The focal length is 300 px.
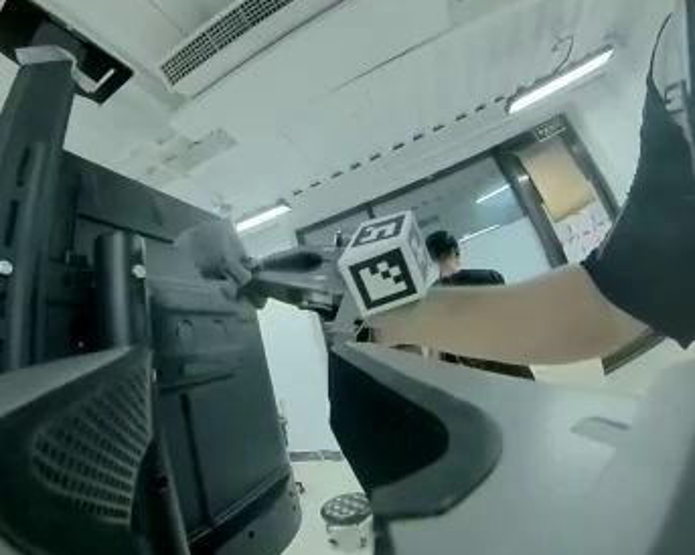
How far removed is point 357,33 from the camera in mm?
1243

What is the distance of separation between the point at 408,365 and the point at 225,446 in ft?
1.644

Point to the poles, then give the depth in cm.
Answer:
(17, 238), 15.5 cm

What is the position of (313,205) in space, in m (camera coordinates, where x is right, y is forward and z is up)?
(-0.405, 3.773, 0.887)

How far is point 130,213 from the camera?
39.9cm

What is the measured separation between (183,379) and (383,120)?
289.1 centimetres

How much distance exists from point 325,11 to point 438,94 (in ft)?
5.995

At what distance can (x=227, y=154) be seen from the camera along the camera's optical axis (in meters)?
2.116

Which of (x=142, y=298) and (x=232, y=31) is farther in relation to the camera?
(x=232, y=31)

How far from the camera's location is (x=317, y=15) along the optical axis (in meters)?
1.083

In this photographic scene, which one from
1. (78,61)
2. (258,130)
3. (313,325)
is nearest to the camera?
(78,61)

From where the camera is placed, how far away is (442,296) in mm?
349

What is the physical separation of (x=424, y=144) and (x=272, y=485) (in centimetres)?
348.6

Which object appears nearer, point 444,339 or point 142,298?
point 142,298

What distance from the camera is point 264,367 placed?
659 mm

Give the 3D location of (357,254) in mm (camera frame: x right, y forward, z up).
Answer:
(10, 292, 21)

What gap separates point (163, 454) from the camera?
206 mm

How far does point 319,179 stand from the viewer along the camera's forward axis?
344.6cm
